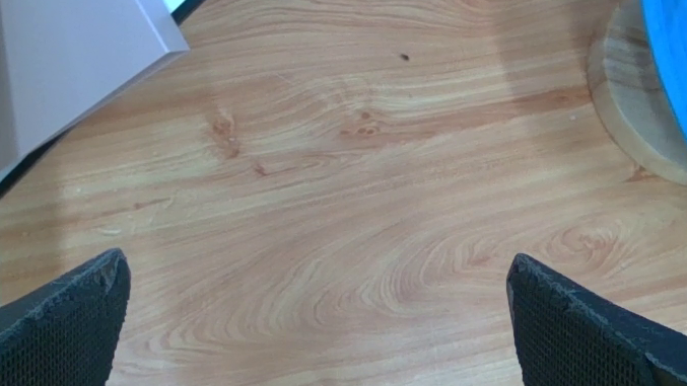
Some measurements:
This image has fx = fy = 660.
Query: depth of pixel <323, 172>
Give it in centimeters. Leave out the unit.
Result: 41.8
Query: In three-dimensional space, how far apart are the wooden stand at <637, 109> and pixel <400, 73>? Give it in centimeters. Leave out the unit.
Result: 16.0
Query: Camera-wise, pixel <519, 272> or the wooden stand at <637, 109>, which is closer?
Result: pixel <519, 272>
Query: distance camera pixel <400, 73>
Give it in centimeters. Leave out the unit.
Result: 44.4
